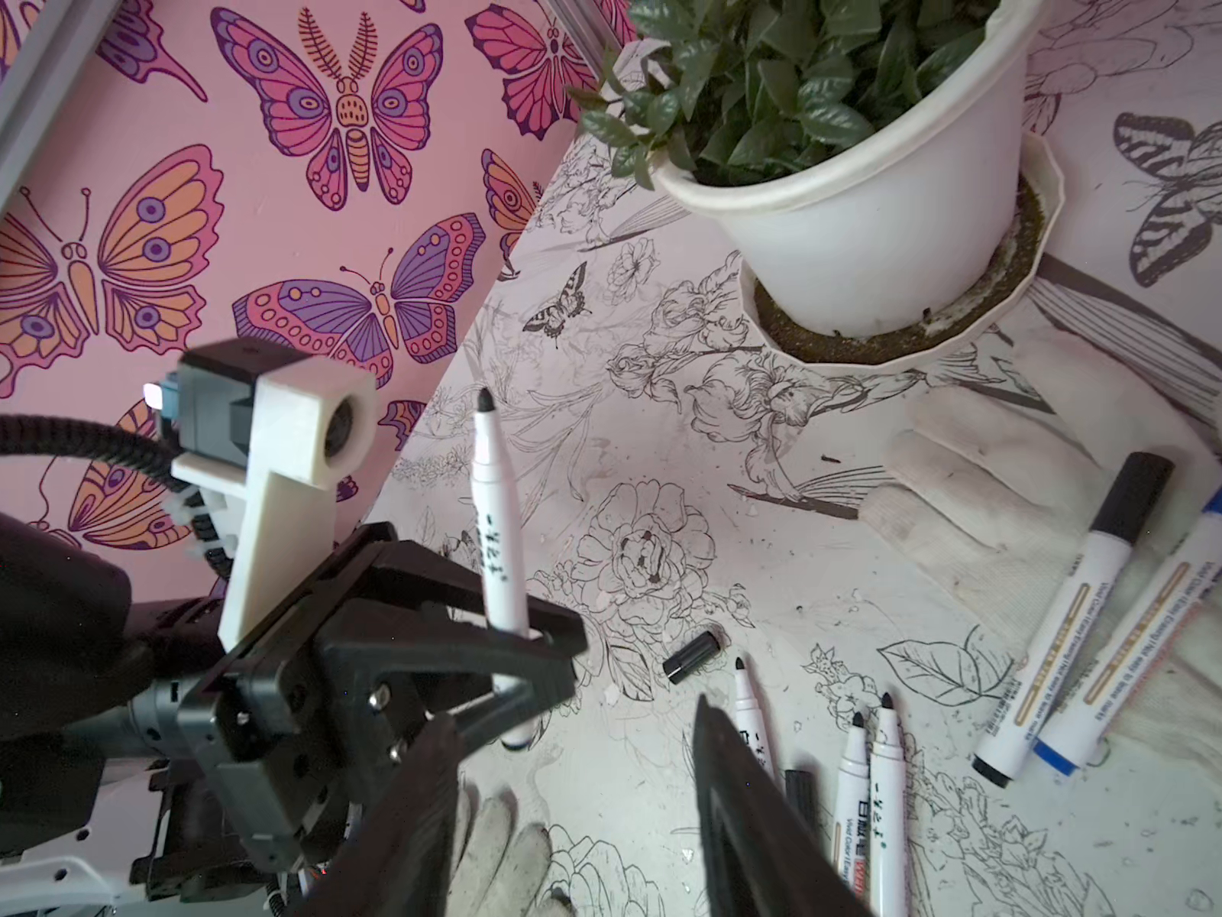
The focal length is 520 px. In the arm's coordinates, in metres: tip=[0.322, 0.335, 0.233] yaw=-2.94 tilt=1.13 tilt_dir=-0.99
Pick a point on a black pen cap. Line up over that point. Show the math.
Black pen cap: at (1144, 475)
Spot straight below the gripper: (856, 764)
Error right in the image ≈ 0.132 m
Error up in the image ≈ 0.092 m
Image right, in the arm's axes = (cos(yaw), sin(yaw)) = (cos(-2.94), sin(-2.94)) = (-0.980, -0.200)
Image up, in the arm's axes = (-sin(yaw), cos(yaw)) = (0.200, -0.980)
Move = error right × image right + error up × image up = 0.132 × (-0.980, -0.200) + 0.092 × (0.200, -0.980) = (-0.111, -0.117) m
Target = tip + move = (0.322, 0.335) + (-0.111, -0.117) = (0.211, 0.218) m
Distance to move = √((-0.111)² + (-0.117)²) = 0.161 m
Lined up already (within 0.02 m)? 0.161 ≥ 0.02, so no
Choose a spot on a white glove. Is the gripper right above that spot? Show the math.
White glove: at (991, 507)
Spot straight below the gripper: (856, 764)
Error right in the image ≈ 0.083 m
Error up in the image ≈ 0.095 m
Image right, in the arm's axes = (cos(yaw), sin(yaw)) = (cos(-2.94), sin(-2.94)) = (-0.980, -0.200)
Image up, in the arm's axes = (-sin(yaw), cos(yaw)) = (0.200, -0.980)
Move = error right × image right + error up × image up = 0.083 × (-0.980, -0.200) + 0.095 × (0.200, -0.980) = (-0.062, -0.110) m
Target = tip + move = (0.322, 0.335) + (-0.062, -0.110) = (0.260, 0.225) m
Distance to move = √((-0.062)² + (-0.110)²) = 0.126 m
Lined up (within 0.02 m)? 0.126 ≥ 0.02, so no
